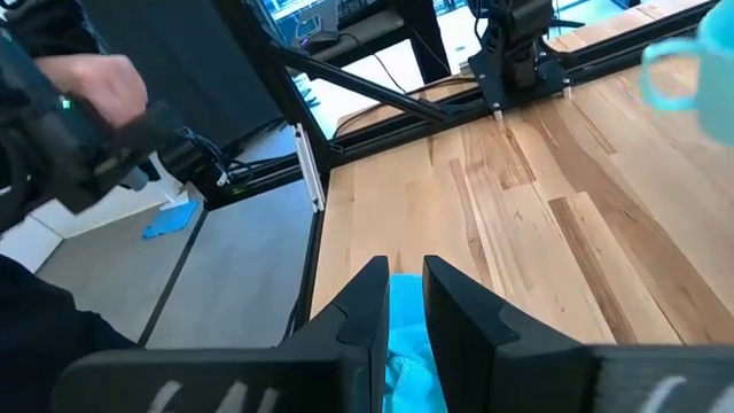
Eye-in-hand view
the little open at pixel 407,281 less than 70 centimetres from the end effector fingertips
yes
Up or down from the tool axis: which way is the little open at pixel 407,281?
down
